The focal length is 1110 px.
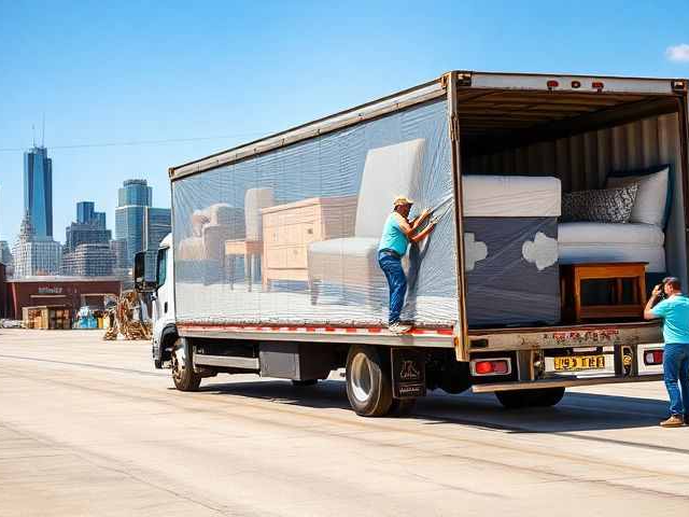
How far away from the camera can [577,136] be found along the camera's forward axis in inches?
599

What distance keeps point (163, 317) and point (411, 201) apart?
29.6 feet

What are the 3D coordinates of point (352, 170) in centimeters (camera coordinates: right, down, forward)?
(10, -109, 1387)

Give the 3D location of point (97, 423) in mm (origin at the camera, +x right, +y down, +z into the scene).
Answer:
(-3186, 2132, 14405)

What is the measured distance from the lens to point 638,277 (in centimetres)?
1339

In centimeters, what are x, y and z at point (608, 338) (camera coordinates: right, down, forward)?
(302, 92, 1267)

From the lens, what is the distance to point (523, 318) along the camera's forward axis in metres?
12.7

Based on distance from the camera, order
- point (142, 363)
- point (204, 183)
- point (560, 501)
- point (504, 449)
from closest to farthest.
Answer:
point (560, 501)
point (504, 449)
point (204, 183)
point (142, 363)

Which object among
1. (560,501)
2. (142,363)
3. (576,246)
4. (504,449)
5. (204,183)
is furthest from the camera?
(142,363)

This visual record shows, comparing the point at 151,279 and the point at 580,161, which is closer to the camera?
the point at 580,161

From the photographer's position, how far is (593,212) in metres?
14.6

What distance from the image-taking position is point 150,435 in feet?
42.3

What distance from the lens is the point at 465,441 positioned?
459 inches

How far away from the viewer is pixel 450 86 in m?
11.8

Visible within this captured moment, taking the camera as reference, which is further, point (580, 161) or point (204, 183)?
point (204, 183)

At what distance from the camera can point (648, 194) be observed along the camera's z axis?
45.4 feet

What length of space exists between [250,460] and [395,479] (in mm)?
1939

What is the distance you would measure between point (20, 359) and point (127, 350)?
23.5 ft

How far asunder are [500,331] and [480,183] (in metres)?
1.65

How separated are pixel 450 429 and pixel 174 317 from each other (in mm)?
8269

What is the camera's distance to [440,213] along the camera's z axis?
12.2m

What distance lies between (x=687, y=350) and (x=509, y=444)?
2.53 meters
